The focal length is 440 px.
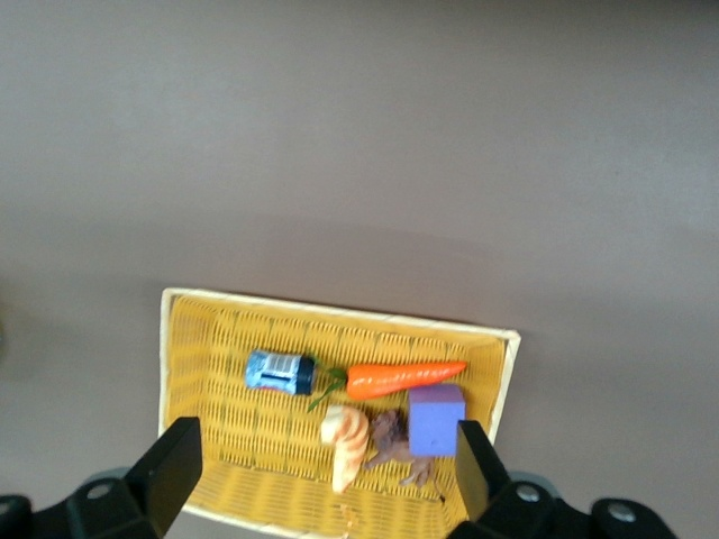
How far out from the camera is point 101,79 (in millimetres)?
506

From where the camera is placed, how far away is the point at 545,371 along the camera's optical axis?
1.685 feet

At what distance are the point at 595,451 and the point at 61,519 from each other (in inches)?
22.65

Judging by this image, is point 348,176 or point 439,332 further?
point 348,176

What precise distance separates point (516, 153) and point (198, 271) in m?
0.397

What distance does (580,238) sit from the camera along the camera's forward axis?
486 millimetres

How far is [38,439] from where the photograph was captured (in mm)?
596

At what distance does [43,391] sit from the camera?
0.583m

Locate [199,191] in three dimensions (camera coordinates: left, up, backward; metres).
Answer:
(0.195, 0.095, -0.518)

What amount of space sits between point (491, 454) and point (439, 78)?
0.439m

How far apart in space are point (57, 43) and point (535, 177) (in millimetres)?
572

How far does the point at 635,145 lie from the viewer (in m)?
0.464

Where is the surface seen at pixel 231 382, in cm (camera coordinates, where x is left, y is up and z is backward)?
(16.6, -14.1, -55.1)

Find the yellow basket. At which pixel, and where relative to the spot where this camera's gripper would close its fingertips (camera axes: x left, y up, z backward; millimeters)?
(215, 450), offset (184, -178, -408)

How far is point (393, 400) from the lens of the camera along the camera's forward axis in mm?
528

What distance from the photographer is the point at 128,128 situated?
513 millimetres

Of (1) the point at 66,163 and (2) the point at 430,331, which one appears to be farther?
(1) the point at 66,163
